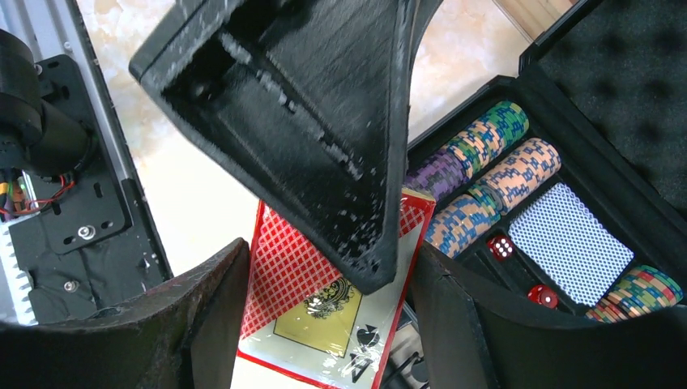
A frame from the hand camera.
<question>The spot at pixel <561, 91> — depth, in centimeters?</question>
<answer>roughly 31.3cm</answer>
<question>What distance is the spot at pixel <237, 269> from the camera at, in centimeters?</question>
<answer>roughly 11.8cm</answer>
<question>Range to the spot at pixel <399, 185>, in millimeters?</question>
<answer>roughly 93mm</answer>
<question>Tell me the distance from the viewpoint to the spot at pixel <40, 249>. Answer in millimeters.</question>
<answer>roughly 320mm</answer>
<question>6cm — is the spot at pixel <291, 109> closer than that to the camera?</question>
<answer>no</answer>
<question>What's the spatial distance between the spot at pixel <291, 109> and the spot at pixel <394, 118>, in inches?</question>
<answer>roughly 1.0in</answer>
